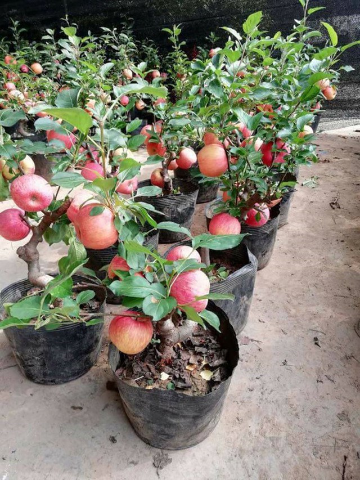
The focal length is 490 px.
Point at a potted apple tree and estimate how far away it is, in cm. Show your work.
Position in the image: (171, 345)
Edge pixels: (172, 448), (188, 232)
Apparent size = sqrt((188 - 172)^2 + (448 - 232)^2) = 217 px
Actual size ≈ 40.4 cm
Depth = focal length * actual size / apparent size = 490 * 40.4 / 217 = 91.2 cm
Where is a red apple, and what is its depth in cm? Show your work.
Position in the image: (130, 332)
Edge pixels: (108, 329), (152, 335)
Apparent size = sqrt((152 - 108)^2 + (335 - 329)^2) = 44 px
Actual size ≈ 7.6 cm
Depth = focal length * actual size / apparent size = 490 * 7.6 / 44 = 84.6 cm
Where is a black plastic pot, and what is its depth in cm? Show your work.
Position in the image: (176, 406)
Edge pixels: (135, 432), (238, 354)
Apparent size = sqrt((238 - 135)^2 + (432 - 354)^2) = 129 px
Actual size ≈ 24.1 cm
Depth = focal length * actual size / apparent size = 490 * 24.1 / 129 = 91.5 cm
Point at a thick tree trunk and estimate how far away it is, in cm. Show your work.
Position in the image: (33, 243)
Edge pixels: (28, 279), (67, 200)
Apparent size = sqrt((67 - 28)^2 + (279 - 200)^2) = 88 px
Actual size ≈ 18.9 cm
Depth = focal length * actual size / apparent size = 490 * 18.9 / 88 = 105.2 cm
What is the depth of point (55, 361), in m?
1.082
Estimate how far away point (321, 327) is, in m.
1.260
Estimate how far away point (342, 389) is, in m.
1.085
